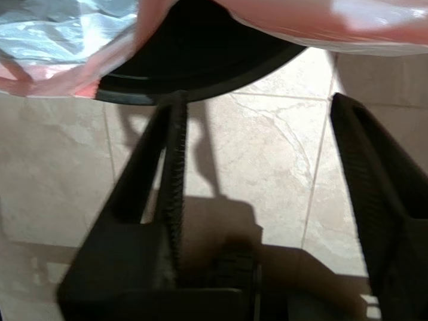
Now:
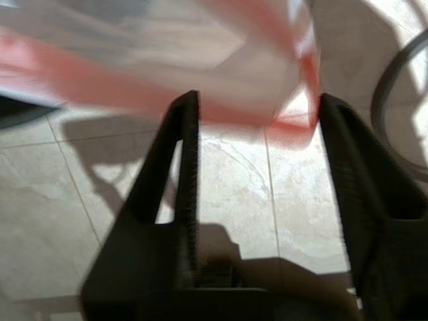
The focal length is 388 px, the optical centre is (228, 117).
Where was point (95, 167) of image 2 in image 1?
[133, 118]
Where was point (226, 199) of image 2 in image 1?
[263, 178]
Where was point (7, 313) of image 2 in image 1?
[4, 252]
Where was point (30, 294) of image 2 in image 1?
[32, 238]
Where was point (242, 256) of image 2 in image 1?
[263, 240]
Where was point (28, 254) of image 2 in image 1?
[40, 197]
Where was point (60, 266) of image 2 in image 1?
[71, 215]
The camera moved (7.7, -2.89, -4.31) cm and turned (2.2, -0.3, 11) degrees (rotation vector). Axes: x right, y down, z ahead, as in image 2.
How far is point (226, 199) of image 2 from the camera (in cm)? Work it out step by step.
Same point in image 1: (263, 178)
Lens distortion: small
Corrected for the turn = (263, 178) rotated by (-2.2, 0.3, -11) degrees = (278, 185)
Disparity in x = 278 - 226 = 52 px
Pixels from centre = 278 - 228 = 50 px
Depth = (focal length · move right - pixels from centre · move ahead) / disparity = (388 · 7.7 - 50 · (-4.31)) / 52 = (2987.6 - (-215.5)) / 52 = 3203.1 / 52 = 61.6 cm
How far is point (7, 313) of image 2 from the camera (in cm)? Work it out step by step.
Same point in image 1: (4, 252)
Lens distortion: small
Corrected for the turn = (4, 252) rotated by (-2.2, 0.3, -11) degrees = (35, 309)
Disparity in x = 35 - 7 = 28 px
Pixels from centre = 35 - 228 = -193 px
Depth = (focal length · move right - pixels from centre · move ahead) / disparity = (388 · 7.7 - (-193) · (-4.31)) / 28 = (2987.6 - 831.83) / 28 = 2155.77 / 28 = 77.0 cm
